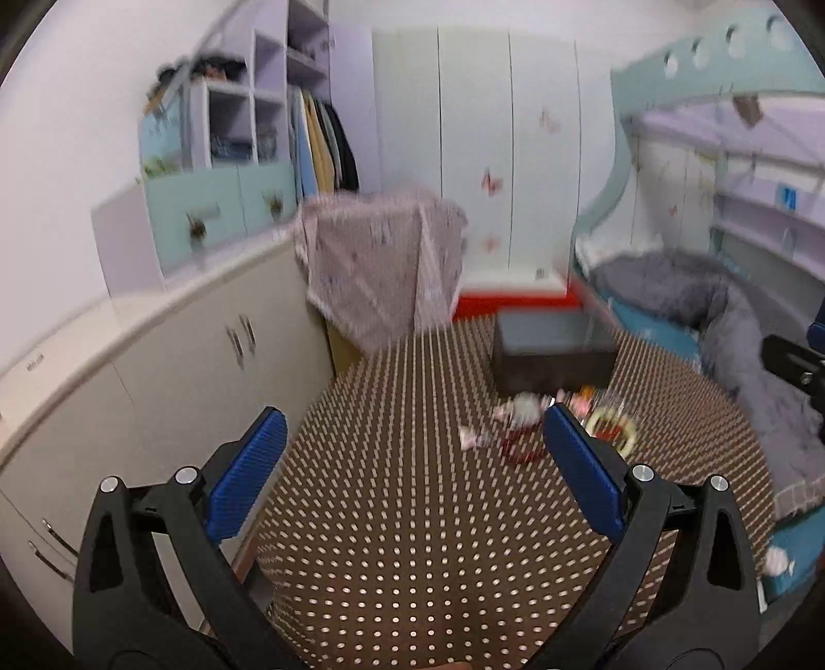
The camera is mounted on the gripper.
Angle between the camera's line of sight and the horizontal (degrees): 29
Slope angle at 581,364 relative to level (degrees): 89
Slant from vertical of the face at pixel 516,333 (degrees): 89
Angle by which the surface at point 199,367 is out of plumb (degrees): 1
